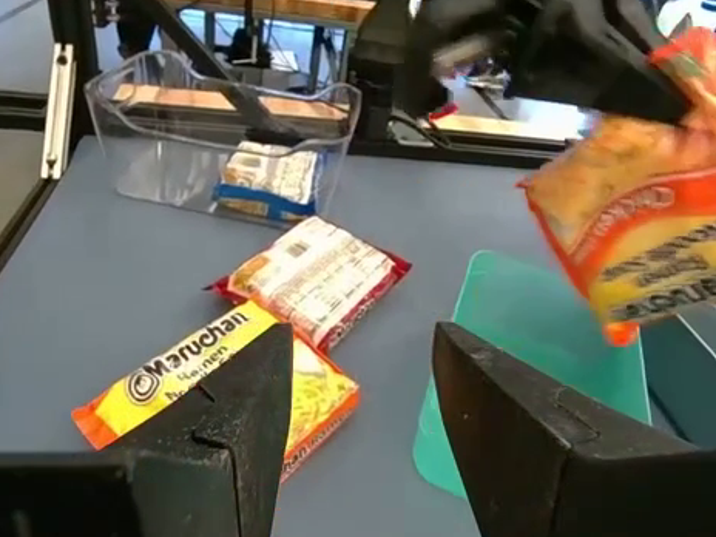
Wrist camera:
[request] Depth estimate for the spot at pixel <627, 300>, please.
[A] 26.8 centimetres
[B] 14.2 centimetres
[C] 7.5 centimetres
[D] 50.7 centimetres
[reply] [A]
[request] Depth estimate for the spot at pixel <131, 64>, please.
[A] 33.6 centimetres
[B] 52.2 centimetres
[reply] [B]
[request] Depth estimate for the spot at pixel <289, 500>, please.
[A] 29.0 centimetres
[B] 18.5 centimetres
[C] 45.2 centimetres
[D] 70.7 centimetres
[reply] [A]
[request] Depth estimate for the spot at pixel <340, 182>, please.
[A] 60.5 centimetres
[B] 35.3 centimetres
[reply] [A]
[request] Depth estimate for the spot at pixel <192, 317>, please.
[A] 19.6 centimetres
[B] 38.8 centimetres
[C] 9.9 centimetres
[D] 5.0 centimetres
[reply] [B]
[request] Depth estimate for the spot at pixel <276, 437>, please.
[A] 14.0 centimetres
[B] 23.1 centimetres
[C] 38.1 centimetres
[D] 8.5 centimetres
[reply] [D]
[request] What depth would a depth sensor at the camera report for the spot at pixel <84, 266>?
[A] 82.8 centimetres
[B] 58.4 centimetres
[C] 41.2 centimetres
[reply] [C]
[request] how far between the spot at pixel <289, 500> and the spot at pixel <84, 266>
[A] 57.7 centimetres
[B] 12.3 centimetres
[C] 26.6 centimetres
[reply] [C]
